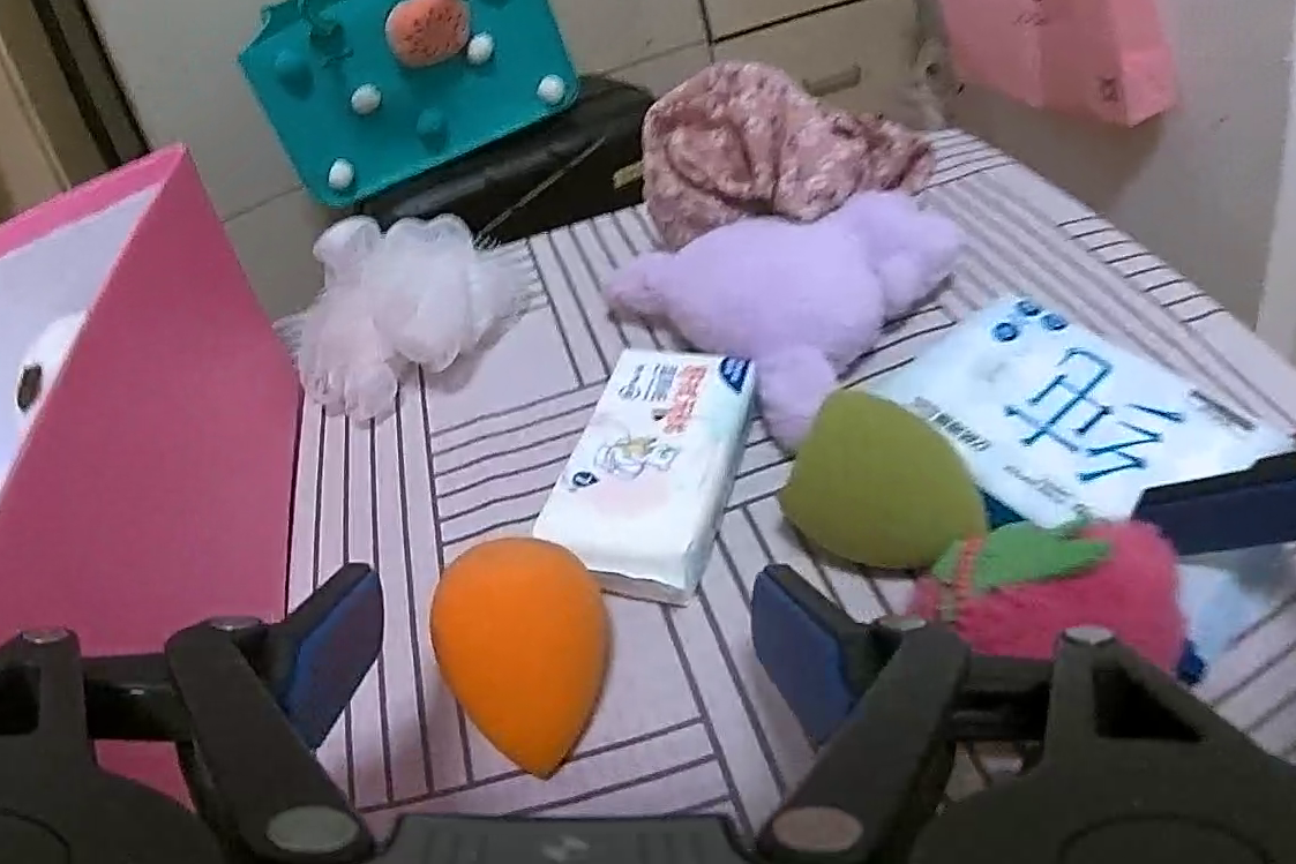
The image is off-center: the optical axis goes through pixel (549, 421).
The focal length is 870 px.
Question: With the camera at the origin and axes x right, y down, z forward, what are the coordinates of the lilac plush animal in mm?
Answer: 67, -26, 248

